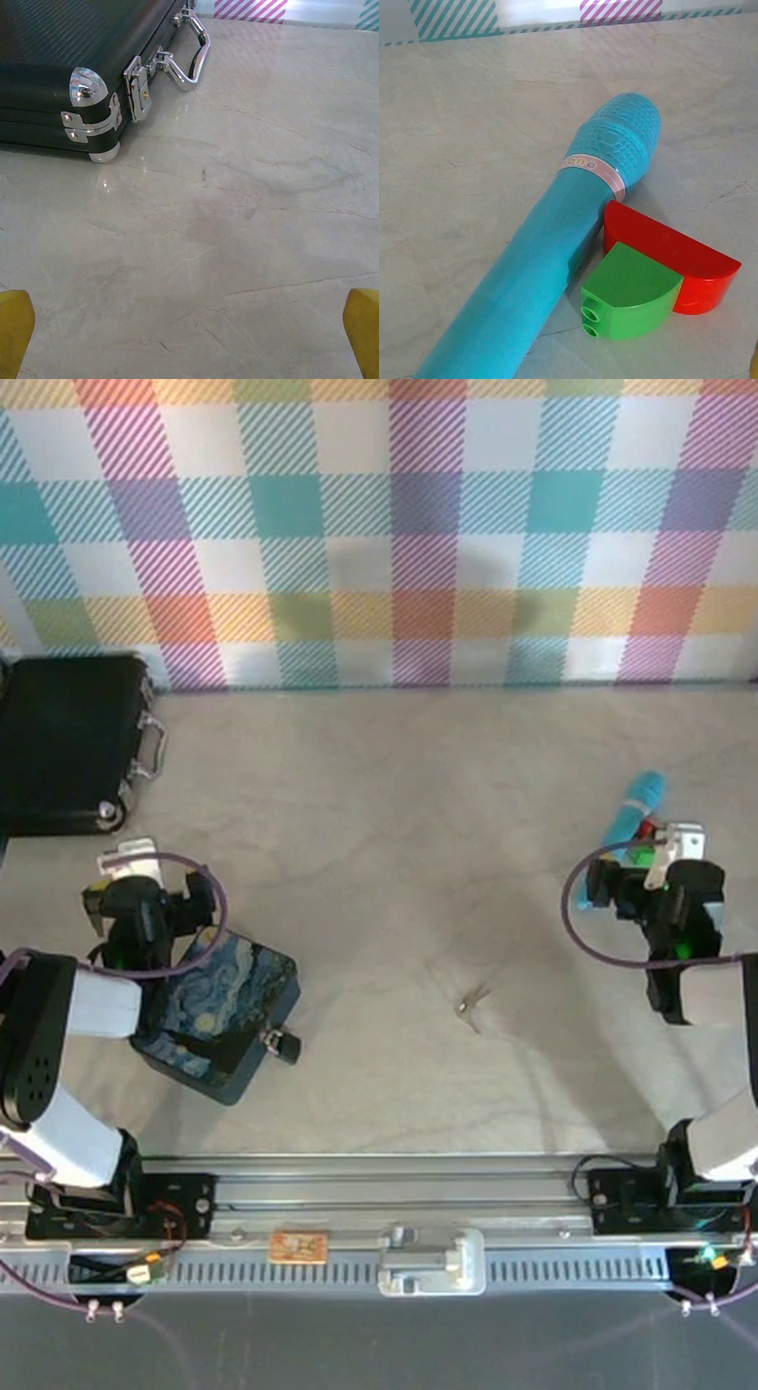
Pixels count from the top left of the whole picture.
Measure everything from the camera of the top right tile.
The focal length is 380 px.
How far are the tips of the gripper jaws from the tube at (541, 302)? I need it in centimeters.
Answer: 6.4 cm
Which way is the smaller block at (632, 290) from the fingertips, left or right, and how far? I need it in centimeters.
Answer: 2.9 cm right
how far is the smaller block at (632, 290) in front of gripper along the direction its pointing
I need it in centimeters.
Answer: 5.6 cm
